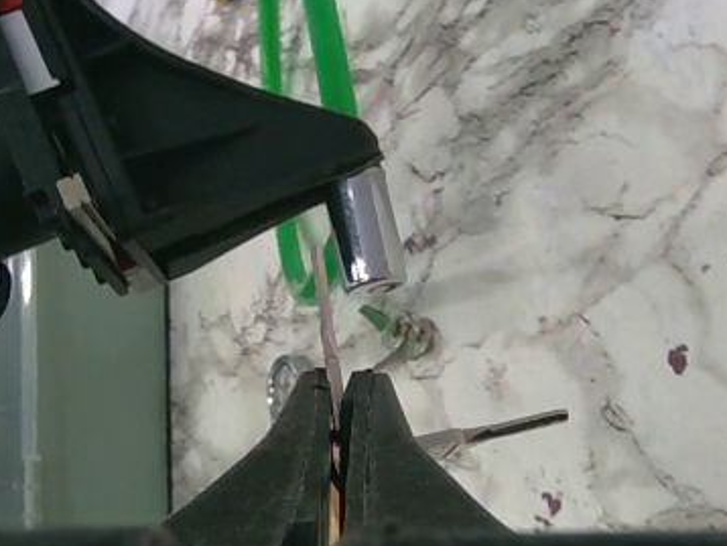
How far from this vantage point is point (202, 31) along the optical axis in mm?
605

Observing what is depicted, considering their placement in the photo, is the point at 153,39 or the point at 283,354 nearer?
the point at 283,354

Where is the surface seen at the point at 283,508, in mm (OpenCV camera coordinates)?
(-8, 25, 83)

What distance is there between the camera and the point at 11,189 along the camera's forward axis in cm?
24.0

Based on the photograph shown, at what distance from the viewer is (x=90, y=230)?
9.08 inches

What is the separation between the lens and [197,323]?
0.601 meters

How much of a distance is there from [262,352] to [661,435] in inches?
11.69

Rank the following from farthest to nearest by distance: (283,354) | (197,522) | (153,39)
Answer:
(153,39), (283,354), (197,522)

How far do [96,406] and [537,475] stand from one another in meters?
0.403

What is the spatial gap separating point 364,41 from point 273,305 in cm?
17.1

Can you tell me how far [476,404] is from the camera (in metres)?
0.332

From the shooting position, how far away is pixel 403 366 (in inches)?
14.82

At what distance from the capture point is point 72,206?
0.705 ft

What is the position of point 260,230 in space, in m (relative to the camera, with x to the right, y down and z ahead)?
(-0.036, -0.015, 0.281)

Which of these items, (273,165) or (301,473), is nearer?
(301,473)

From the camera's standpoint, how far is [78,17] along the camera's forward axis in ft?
0.829

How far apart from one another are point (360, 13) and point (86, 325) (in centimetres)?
32.8

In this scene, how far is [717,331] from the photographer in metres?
0.238

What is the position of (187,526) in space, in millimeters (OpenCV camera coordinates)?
(-17, 25, 78)

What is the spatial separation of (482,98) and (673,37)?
9.3cm

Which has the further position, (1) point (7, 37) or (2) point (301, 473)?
(1) point (7, 37)

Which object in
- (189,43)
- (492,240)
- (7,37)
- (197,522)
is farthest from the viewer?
(189,43)

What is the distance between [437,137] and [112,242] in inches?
6.60
